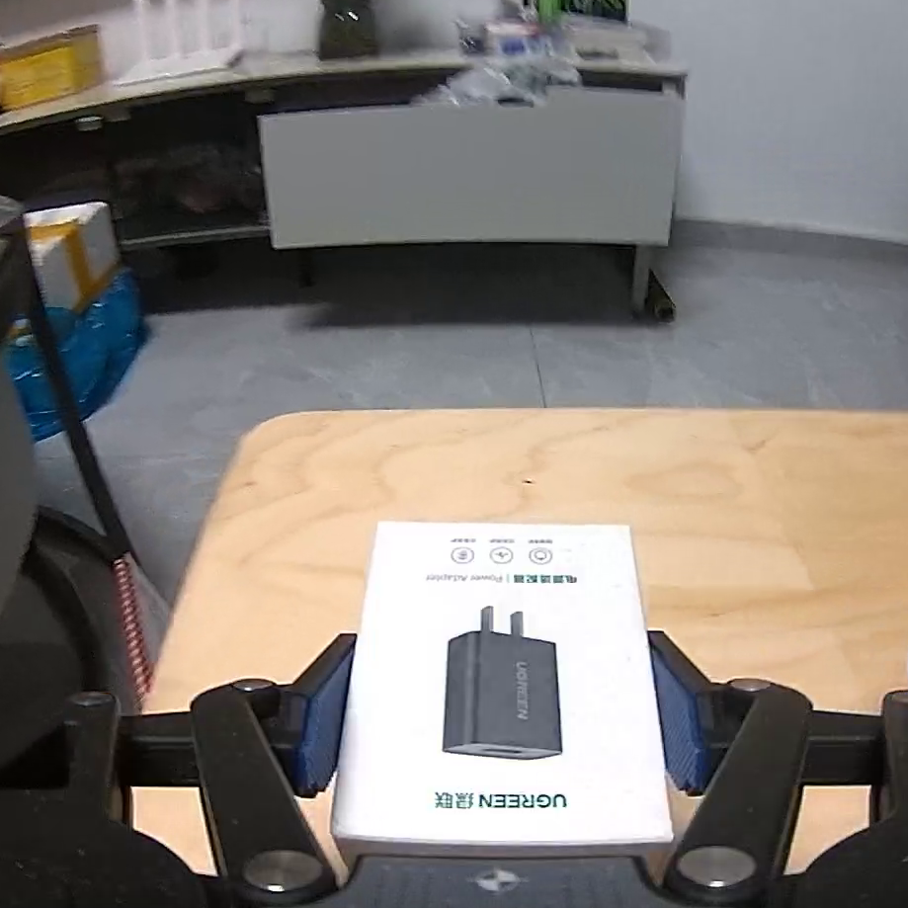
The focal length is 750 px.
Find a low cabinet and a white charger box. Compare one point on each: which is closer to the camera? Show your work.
Low cabinet: at (477, 164), depth ≈ 90.4 cm
White charger box: at (504, 678), depth ≈ 12.3 cm
Comparison: 12.3 < 90.4
Answer: white charger box
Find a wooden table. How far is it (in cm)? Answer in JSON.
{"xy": [803, 520], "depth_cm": 26.8}
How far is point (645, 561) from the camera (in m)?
0.25
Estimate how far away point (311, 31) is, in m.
1.11
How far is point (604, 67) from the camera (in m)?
0.91
